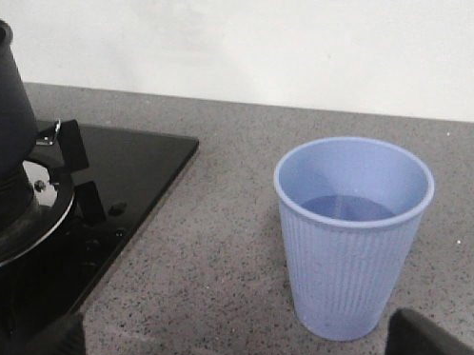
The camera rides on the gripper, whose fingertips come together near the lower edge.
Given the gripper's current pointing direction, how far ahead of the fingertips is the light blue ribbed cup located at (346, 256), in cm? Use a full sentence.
Looking down the gripper's axis, the fingertips are behind the light blue ribbed cup located at (346, 256) by 11.1 centimeters.

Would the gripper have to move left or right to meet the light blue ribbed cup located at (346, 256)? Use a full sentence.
Relative to the gripper, the light blue ribbed cup located at (346, 256) is on the right.

